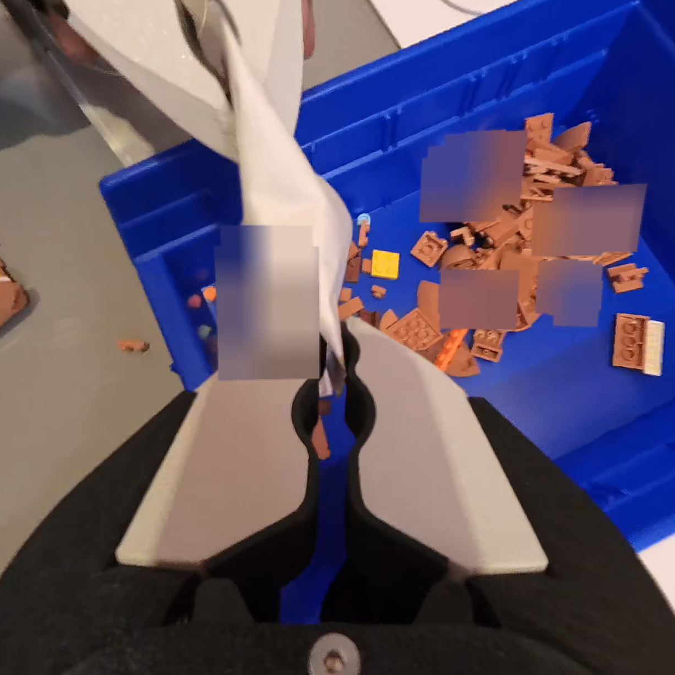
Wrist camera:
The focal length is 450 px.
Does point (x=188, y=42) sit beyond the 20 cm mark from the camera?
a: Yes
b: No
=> b
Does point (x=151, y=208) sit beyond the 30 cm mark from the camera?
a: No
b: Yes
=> a
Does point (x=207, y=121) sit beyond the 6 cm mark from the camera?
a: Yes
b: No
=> a
